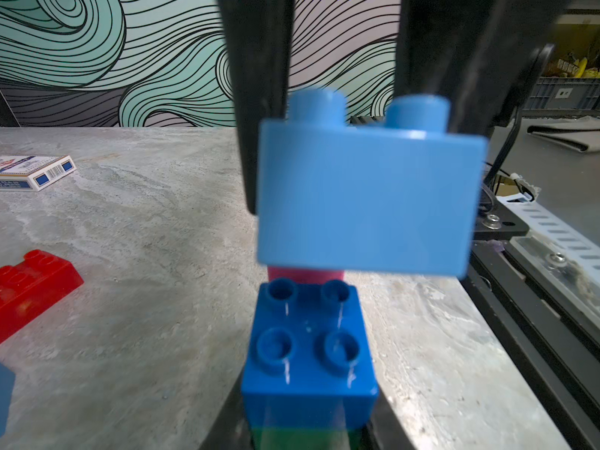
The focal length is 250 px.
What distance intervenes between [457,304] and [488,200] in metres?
0.133

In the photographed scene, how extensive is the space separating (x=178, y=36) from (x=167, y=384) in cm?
55.9

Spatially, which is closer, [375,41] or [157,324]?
[157,324]

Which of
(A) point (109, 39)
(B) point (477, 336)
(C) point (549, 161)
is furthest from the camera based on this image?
(A) point (109, 39)

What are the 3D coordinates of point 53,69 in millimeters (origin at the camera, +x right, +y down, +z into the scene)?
(-477, -282, 498)

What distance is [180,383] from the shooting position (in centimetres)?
13.0

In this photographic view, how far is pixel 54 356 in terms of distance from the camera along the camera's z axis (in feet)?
0.459

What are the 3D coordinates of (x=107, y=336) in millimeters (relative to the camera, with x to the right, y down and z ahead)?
(-113, 62, 148)

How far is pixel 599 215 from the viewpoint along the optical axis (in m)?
0.243

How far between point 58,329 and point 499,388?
0.247 m

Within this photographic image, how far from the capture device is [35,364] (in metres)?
0.136

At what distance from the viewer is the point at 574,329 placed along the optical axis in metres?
0.148

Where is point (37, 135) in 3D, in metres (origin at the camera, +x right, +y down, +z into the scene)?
(-0.461, -0.148, 0.450)

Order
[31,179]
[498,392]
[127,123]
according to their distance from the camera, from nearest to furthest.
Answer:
1. [498,392]
2. [31,179]
3. [127,123]

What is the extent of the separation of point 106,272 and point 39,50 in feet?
1.858

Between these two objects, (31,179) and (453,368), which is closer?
(453,368)

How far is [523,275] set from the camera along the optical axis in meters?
0.182

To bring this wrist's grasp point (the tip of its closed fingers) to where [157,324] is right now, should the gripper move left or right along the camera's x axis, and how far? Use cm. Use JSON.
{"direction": "left", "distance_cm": 8.8}

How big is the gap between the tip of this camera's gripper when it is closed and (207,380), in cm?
6.5

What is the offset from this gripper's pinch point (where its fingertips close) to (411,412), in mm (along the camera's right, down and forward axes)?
(50, 29, 20)

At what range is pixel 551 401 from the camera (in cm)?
11.8

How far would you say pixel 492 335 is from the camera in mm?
143

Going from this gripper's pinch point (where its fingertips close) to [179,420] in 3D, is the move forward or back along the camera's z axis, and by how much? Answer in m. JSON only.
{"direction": "forward", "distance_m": 0.021}

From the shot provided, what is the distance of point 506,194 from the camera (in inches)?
10.31

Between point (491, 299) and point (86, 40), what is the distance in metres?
0.710

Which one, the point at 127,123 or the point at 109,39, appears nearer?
the point at 109,39

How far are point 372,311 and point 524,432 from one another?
0.081 metres
